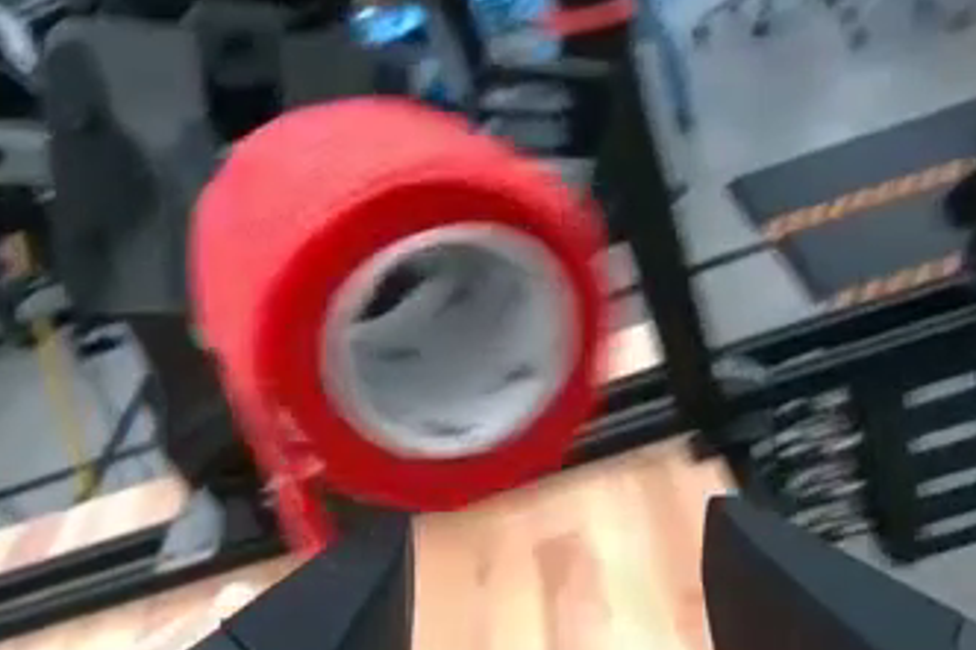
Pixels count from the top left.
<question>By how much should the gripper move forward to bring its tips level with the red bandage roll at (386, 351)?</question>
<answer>2.0 centimetres</answer>
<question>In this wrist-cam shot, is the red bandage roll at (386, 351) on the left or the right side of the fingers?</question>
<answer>Left</answer>
